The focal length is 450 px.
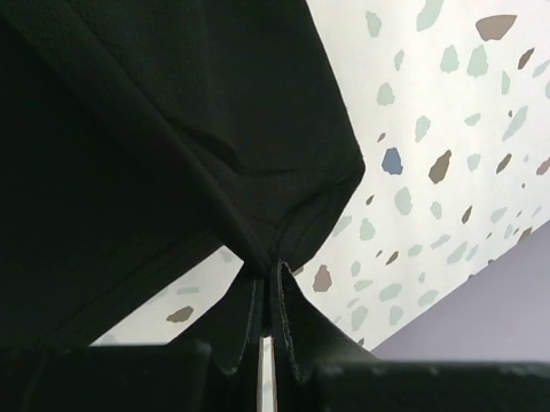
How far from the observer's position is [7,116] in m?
0.130

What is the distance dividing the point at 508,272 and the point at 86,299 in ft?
1.165

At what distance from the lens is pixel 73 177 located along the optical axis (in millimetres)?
147

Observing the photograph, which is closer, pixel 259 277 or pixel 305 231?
pixel 259 277

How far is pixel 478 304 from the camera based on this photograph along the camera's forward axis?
377 mm

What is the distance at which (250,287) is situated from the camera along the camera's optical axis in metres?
0.117

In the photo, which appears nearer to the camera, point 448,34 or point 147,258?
point 147,258

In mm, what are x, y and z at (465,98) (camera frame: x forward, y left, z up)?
(230, -97, 54)

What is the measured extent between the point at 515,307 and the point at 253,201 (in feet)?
0.955

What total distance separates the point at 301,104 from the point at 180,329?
116mm

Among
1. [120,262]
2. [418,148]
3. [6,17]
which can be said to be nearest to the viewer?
[6,17]

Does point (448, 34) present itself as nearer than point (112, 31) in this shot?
No

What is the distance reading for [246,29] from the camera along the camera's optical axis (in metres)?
0.154

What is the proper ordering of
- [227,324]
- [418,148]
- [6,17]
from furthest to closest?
[418,148] → [6,17] → [227,324]

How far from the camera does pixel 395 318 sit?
30.8 centimetres

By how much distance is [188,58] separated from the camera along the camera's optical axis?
14.5cm

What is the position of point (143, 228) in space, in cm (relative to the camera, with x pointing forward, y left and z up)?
(16.8, 4.9, -0.8)

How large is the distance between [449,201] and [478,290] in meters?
0.155

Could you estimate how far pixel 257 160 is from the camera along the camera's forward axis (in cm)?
17.8

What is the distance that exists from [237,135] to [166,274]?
63mm

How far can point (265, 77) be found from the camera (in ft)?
0.543

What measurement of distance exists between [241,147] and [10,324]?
4.21 inches

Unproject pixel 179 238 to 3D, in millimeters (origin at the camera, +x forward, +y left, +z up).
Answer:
(177, 38, -13)
